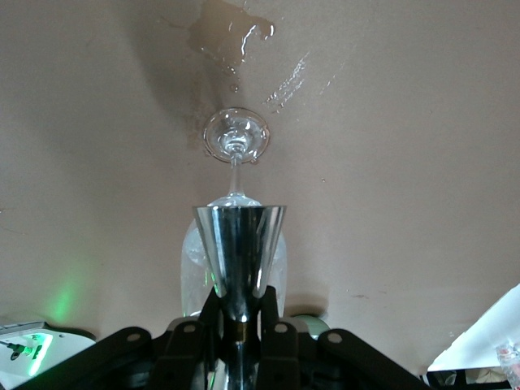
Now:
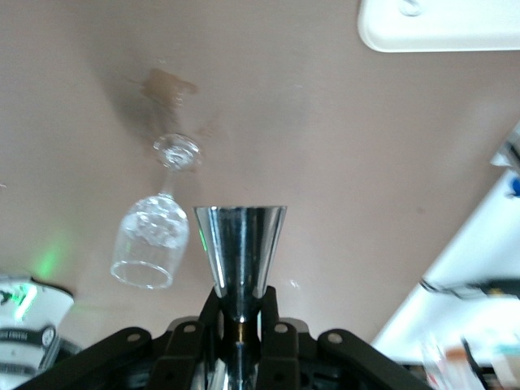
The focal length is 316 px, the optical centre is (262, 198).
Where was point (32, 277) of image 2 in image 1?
[45, 322]
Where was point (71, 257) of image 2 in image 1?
[92, 294]
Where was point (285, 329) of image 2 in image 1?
on the gripper
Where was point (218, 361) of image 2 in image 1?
moved
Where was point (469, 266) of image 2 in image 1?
out of view
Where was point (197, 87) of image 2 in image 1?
[271, 25]
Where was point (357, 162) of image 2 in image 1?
[482, 124]
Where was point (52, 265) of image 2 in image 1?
[68, 305]
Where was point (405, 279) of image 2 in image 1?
[499, 276]
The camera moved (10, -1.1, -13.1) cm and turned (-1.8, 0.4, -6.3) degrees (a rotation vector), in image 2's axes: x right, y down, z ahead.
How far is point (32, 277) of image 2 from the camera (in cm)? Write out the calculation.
Match in image 1: (45, 322)
Lens distortion: small
Without the rotation = (45, 322) rotated by (1.8, -0.4, 6.3) degrees = (32, 287)
Shift in y = 287 − 277 = 10 px
Pixels from centre = 287 − 198 = 89 px
Depth = (focal length × move down − pixels from centre × move ahead) / shift = (316 × (-1.1) − 89 × (-13.1)) / 10 = (-347.6 − (-1165.9)) / 10 = 818.3 / 10 = 81.8 cm
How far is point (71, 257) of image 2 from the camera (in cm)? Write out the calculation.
Match in image 1: (92, 294)
Lens distortion: small
Without the rotation = (92, 294) rotated by (1.8, -0.4, 6.3) degrees = (82, 264)
Shift in x = 82 − 71 = 11 px
Pixels from centre = 82 − 262 = -180 px
Depth = (focal length × move right − pixels from centre × move ahead) / shift = (316 × 10 − (-180) × (-13.1)) / 11 = (3160 − 2358) / 11 = 802 / 11 = 72.9 cm
